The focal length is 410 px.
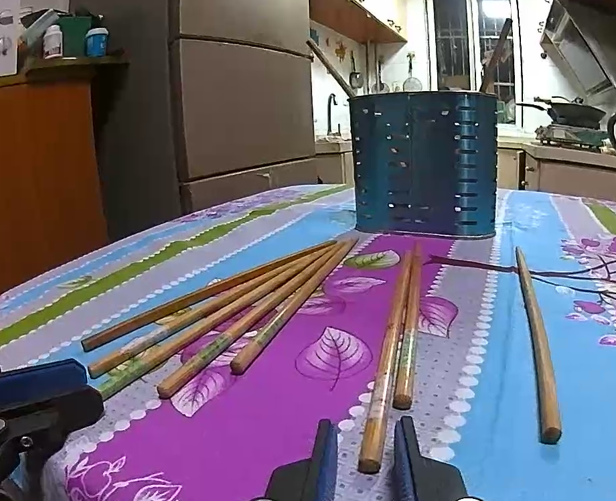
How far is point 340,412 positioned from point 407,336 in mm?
62

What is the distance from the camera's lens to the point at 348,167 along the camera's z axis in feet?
5.898

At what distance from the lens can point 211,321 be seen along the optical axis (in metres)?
0.228

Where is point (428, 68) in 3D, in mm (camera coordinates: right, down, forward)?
(954, -1586, 3178)

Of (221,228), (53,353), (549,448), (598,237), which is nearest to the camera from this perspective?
(549,448)

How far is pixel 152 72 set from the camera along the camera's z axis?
0.900 metres

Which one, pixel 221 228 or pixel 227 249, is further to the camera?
pixel 221 228

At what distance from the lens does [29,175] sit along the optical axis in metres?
0.781

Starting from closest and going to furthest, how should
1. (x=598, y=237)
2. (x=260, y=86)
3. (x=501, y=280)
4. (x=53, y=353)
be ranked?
1. (x=53, y=353)
2. (x=501, y=280)
3. (x=598, y=237)
4. (x=260, y=86)

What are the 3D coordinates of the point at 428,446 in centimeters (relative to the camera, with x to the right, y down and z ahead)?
(3.9, 6.3, 11.9)

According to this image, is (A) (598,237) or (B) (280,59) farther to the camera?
(B) (280,59)

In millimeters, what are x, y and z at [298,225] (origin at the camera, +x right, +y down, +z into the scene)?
(-11, -29, 472)

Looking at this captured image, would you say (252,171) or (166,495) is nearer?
(166,495)

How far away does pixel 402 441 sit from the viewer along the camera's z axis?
10.4 centimetres

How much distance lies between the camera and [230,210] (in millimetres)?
653

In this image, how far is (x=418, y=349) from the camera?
18.2cm

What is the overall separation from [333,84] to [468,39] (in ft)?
4.340

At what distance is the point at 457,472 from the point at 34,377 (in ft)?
0.570

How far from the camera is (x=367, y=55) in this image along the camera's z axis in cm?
324.2

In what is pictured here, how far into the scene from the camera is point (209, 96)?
935 millimetres

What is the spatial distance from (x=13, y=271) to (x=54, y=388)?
0.818 meters

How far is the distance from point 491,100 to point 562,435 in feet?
1.043

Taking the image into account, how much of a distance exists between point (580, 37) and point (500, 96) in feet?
4.804
